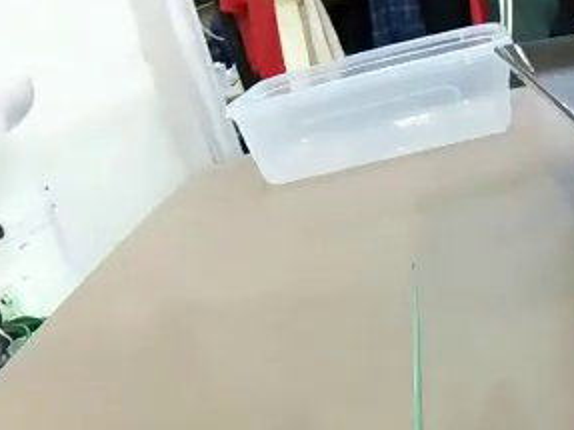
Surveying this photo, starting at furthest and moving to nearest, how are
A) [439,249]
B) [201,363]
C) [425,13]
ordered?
[425,13] → [439,249] → [201,363]

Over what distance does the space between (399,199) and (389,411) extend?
34.3 centimetres

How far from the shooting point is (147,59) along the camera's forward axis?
78.90 inches

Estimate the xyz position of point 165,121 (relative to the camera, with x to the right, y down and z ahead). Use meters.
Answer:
(-0.354, -0.272, 2.054)

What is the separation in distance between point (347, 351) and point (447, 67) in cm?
41.8

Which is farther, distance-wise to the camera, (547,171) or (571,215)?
(547,171)

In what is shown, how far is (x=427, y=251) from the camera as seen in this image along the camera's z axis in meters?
0.526

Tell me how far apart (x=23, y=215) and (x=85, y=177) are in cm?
116.0

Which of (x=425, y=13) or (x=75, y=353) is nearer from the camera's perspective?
(x=75, y=353)

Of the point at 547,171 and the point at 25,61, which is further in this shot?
the point at 25,61

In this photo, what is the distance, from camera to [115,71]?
202.4cm

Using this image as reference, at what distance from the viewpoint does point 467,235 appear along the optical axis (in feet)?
1.738

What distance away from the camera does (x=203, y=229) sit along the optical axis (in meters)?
0.779

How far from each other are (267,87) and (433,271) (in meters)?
0.526

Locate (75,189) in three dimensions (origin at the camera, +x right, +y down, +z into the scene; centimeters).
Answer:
(-64.9, -8.9, 214.8)

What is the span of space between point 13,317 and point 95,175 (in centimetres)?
118.3

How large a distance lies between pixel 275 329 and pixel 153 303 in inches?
6.68

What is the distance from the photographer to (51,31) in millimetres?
2008

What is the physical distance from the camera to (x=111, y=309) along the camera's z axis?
0.634 metres

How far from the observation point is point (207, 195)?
929 mm

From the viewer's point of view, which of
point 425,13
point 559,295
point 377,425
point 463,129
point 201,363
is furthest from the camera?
point 425,13

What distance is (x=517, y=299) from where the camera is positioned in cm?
41.1

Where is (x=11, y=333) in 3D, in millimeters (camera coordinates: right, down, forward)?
(-397, 155, 970)
